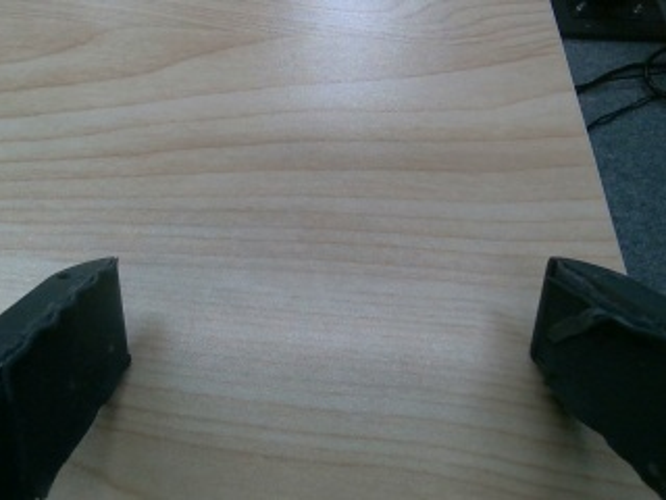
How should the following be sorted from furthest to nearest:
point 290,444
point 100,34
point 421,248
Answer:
point 100,34 > point 421,248 > point 290,444

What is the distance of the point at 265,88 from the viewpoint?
0.134 metres

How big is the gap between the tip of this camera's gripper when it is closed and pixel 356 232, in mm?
13

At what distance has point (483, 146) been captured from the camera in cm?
13.0

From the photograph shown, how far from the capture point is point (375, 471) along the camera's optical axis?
89 mm

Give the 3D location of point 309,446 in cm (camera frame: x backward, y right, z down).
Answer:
(-9.0, -0.5, 3.9)

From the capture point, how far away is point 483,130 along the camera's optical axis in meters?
0.133

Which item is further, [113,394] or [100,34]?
[100,34]

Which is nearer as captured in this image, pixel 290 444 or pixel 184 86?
pixel 290 444

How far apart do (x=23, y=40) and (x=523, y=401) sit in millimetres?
176

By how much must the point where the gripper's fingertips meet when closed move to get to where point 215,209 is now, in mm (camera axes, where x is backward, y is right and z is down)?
(-1, -28, -17)

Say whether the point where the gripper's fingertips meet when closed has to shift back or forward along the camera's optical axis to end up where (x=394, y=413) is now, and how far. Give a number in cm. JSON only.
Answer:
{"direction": "back", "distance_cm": 1.8}

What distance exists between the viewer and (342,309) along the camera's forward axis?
10.4cm

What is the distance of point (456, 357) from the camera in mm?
101

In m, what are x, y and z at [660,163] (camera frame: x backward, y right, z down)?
(-1.073, 0.724, -0.192)

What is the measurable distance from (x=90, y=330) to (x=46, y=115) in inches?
3.39

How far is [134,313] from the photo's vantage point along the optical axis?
9.9 cm

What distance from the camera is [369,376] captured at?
0.098 metres

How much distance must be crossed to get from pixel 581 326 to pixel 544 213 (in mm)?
52

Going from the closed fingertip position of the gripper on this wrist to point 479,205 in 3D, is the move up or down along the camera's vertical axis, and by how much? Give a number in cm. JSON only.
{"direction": "up", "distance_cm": 1.8}

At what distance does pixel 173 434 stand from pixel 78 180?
0.071 meters

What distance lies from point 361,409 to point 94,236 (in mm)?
75

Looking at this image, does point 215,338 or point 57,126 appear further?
point 57,126

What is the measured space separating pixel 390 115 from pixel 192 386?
0.091 m

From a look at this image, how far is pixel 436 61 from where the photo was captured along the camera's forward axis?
0.474ft

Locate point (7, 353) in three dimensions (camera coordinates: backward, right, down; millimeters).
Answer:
(-53, -41, 13)

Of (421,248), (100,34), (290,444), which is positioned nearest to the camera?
(290,444)
